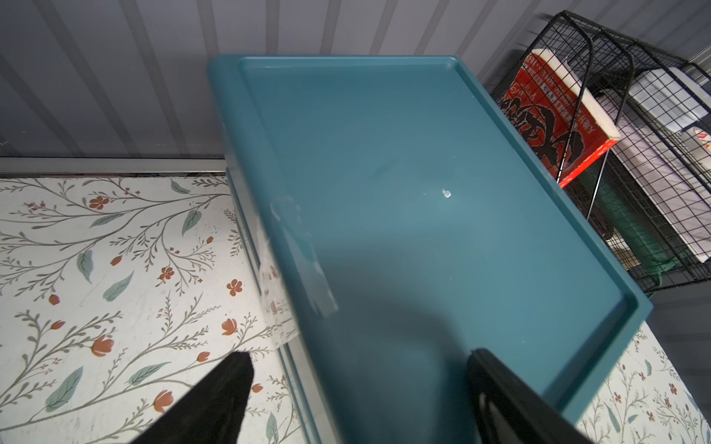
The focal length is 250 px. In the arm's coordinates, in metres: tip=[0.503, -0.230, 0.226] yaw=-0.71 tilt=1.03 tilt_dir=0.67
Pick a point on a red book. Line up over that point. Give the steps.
Red book: pixel (539, 100)
Where the gripper would land: (355, 361)
Gap right in the image ~ 0.247 m
Gap up in the image ~ 0.273 m
Image right, in the arm's axes = (cos(yaw), sin(yaw)) = (cos(-0.71), sin(-0.71)) = (0.758, -0.652)
Image up, in the arm's axes = (-sin(yaw), cos(yaw)) = (0.652, 0.758)
Move = gap right * image right + gap up * image up = 0.247 * (0.758, -0.652) + 0.273 * (0.652, 0.758) = (0.365, 0.046) m
Target = tip + move = (0.503, -0.230) + (0.365, 0.046) = (0.868, -0.184) m
Distance to move = sqrt(0.365**2 + 0.046**2) = 0.368 m
Lined up already (within 0.02 m)? 0.368 >= 0.02, so no
